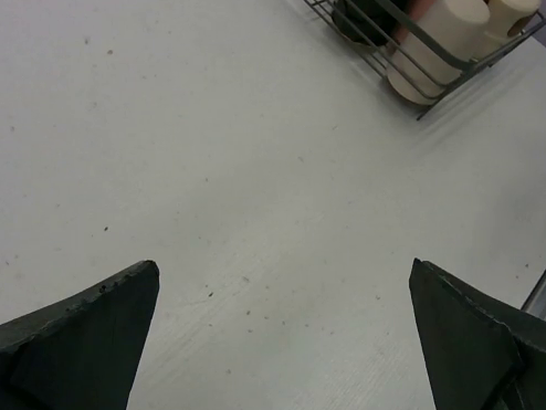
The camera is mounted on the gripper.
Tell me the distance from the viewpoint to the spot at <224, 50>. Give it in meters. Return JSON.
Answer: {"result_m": 0.500}
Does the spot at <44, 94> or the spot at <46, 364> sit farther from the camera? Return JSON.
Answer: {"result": "spot at <44, 94>"}
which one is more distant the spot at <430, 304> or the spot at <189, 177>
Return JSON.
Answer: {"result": "spot at <189, 177>"}
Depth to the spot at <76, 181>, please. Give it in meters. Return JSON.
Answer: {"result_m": 0.396}
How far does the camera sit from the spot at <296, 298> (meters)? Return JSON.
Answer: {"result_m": 0.384}
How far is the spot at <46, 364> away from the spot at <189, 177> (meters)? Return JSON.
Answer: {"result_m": 0.333}
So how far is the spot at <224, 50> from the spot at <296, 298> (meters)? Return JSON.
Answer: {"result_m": 0.295}
